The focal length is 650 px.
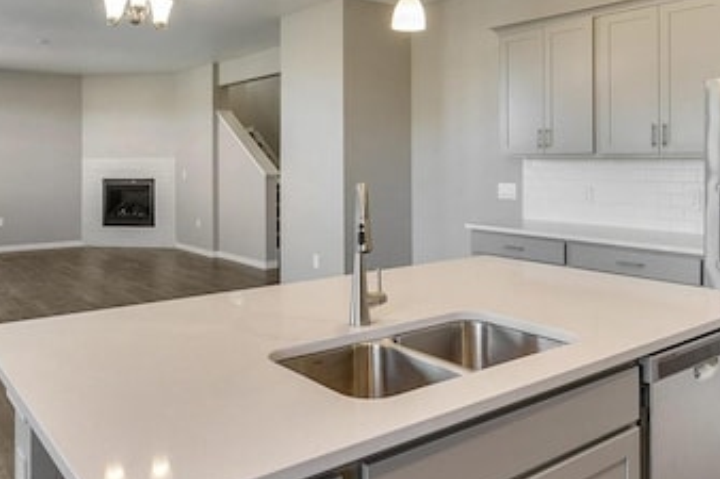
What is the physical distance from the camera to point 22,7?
5.29 metres

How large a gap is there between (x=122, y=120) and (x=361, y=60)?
5.72 m

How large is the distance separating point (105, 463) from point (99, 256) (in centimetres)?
838

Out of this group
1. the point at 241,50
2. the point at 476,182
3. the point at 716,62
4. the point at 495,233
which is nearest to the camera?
the point at 716,62

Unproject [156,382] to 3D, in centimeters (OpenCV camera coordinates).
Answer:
(-42, 29, 135)

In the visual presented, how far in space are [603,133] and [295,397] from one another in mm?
3290

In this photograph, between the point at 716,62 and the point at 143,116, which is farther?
the point at 143,116

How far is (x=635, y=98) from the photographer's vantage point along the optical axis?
3.82 metres

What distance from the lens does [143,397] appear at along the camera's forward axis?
4.17 ft

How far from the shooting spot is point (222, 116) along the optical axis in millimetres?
8547

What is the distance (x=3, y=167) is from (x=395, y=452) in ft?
30.8

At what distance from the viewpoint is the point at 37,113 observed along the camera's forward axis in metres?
9.09

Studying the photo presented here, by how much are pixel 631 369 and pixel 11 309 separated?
5.56 m

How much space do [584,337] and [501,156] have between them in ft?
10.8

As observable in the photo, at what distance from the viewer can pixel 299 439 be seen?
1099 mm

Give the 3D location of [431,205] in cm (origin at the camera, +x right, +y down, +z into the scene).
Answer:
(59, -31, 546)

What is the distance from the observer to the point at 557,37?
4156mm

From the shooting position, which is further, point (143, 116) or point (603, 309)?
point (143, 116)

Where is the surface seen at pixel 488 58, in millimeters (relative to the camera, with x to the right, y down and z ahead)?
(974, -1390, 4845)

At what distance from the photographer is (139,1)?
10.8ft

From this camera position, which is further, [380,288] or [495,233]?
[495,233]

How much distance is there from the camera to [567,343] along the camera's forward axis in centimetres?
173

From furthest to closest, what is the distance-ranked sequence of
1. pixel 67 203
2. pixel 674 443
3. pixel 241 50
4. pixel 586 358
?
pixel 67 203
pixel 241 50
pixel 674 443
pixel 586 358
